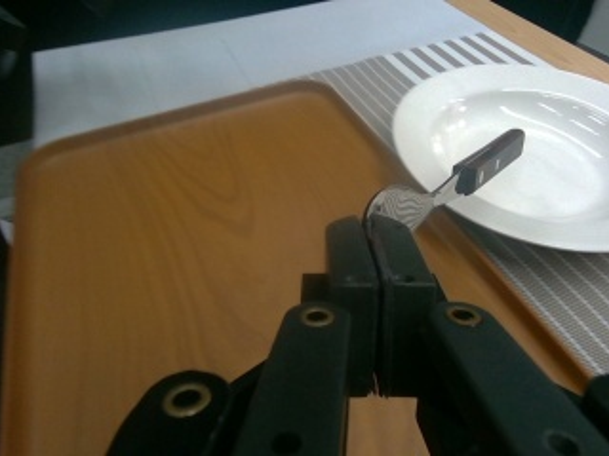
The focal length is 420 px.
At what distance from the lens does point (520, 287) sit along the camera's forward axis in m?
0.243

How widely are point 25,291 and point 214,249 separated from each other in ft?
0.373

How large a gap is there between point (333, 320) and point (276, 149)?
0.283m

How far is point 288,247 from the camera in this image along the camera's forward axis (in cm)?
27.1

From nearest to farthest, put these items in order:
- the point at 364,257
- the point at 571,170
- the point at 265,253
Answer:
1. the point at 364,257
2. the point at 265,253
3. the point at 571,170

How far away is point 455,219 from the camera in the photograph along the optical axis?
0.274 m

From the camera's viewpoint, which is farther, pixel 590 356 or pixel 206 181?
pixel 206 181

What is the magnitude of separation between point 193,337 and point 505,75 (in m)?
0.325

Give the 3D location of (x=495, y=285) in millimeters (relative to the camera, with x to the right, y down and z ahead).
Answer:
(112, 34, 236)

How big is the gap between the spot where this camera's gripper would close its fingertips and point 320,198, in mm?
189

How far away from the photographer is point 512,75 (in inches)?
13.62

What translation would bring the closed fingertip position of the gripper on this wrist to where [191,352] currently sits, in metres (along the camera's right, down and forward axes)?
(-0.076, 0.061, 0.116)

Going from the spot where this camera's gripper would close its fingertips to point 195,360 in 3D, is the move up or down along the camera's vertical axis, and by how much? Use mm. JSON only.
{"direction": "down", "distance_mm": 64}

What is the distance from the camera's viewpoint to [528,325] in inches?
8.60

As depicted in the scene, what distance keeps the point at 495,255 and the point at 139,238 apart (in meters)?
0.235

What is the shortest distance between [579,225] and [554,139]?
11.6 cm

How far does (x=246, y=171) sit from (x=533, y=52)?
1.182 ft

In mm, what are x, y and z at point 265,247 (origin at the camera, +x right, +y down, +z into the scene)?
(-25, 13, 272)

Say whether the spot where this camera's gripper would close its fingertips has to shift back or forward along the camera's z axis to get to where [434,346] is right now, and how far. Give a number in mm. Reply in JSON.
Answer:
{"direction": "back", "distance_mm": 44}

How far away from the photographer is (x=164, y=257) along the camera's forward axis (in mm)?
272

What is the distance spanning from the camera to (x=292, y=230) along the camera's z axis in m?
0.280

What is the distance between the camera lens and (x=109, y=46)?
1.563 feet

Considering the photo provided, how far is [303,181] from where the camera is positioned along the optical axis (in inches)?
12.29

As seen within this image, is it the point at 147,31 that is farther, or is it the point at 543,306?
the point at 147,31

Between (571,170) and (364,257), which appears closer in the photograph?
(364,257)

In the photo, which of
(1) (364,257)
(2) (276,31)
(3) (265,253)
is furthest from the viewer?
(2) (276,31)

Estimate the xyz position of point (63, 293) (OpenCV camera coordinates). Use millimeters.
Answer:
(-146, 40, 258)
